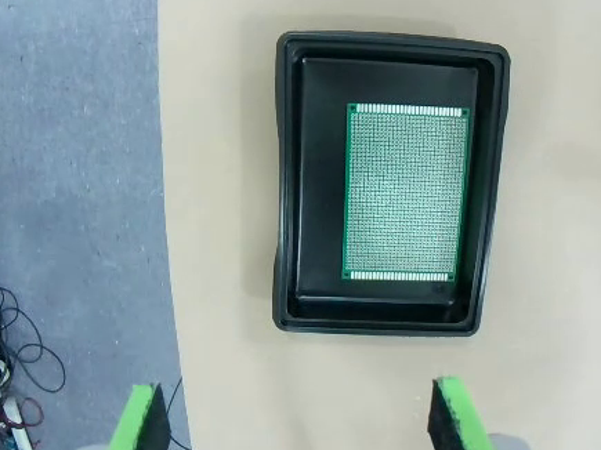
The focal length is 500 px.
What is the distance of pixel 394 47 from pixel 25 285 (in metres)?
1.394

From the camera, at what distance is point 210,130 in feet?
1.007

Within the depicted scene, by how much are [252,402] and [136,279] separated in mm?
1055

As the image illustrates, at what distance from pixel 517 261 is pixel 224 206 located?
20.9 cm

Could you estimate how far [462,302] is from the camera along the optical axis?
1.058 ft

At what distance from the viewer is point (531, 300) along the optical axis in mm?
346

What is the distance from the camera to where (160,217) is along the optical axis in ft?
4.202

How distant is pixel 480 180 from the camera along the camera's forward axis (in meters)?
0.300

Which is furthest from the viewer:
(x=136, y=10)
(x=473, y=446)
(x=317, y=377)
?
(x=136, y=10)

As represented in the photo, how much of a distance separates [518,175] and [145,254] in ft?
3.750

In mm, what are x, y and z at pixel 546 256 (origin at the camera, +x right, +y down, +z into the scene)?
(180, 22, 338)

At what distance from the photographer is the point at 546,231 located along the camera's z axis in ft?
1.092

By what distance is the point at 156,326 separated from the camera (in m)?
1.366

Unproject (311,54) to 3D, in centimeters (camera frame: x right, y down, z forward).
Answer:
(0.7, -10.0, 28.4)

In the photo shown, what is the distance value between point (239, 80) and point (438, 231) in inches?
6.39

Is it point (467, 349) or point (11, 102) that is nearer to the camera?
point (467, 349)

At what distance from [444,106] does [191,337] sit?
23.2cm

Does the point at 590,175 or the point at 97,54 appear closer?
the point at 590,175

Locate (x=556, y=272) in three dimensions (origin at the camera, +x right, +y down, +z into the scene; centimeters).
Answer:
(19.2, 3.4, 34.2)

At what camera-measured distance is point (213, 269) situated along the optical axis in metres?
0.330

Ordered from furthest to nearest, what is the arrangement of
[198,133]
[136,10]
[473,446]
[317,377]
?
1. [136,10]
2. [317,377]
3. [198,133]
4. [473,446]

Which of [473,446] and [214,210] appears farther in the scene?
[214,210]

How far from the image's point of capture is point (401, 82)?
29.9cm
